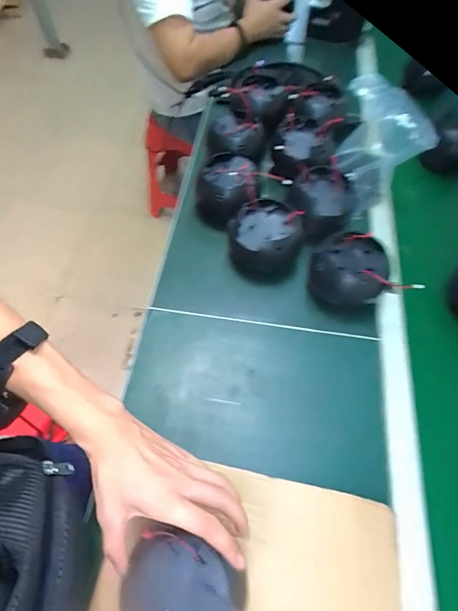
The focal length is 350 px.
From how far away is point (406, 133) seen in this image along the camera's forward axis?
23.31 inches

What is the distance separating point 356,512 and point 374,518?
0.072ft

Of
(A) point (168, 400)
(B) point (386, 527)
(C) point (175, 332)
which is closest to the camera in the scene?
(B) point (386, 527)

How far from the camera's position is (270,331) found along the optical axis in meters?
0.59

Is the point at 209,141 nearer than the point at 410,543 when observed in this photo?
No

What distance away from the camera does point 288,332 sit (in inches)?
22.94

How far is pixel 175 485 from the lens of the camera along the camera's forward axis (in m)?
0.31

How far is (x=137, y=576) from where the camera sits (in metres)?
0.36

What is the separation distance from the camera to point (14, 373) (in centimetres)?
30.3

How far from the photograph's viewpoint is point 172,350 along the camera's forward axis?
22.93 inches

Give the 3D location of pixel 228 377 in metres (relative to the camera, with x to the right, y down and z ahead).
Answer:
(0.000, 0.114, 0.546)

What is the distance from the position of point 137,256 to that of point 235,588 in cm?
189.7

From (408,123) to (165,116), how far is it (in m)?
0.90

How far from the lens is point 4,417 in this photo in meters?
0.33

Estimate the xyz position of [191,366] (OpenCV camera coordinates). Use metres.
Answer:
(-0.061, 0.099, 0.561)

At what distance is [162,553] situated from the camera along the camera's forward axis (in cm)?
36.8

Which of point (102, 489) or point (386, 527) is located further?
point (386, 527)

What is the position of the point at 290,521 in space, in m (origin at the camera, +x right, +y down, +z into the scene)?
(0.079, 0.276, 0.440)

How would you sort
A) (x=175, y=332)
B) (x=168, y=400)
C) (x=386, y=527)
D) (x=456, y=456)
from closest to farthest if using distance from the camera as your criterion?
(x=386, y=527), (x=168, y=400), (x=175, y=332), (x=456, y=456)

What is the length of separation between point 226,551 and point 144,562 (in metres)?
0.13

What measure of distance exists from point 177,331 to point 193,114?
0.86m

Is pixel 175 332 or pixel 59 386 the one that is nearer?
pixel 59 386

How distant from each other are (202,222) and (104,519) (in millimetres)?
539
